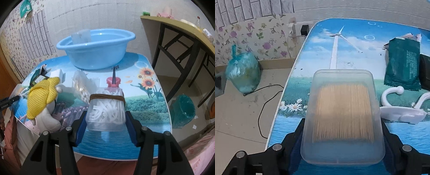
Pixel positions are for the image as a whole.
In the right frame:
Estimate how far from the lens the white double hook @ (403, 109) is.
Answer: about 11.2 cm
Of the spot at pixel (345, 28) and the green packet @ (403, 63), which one is farther from the camera?
Answer: the spot at pixel (345, 28)
how far is the white double hook @ (403, 109) from the green packet @ (403, 63) in real life
Answer: about 7.4 cm
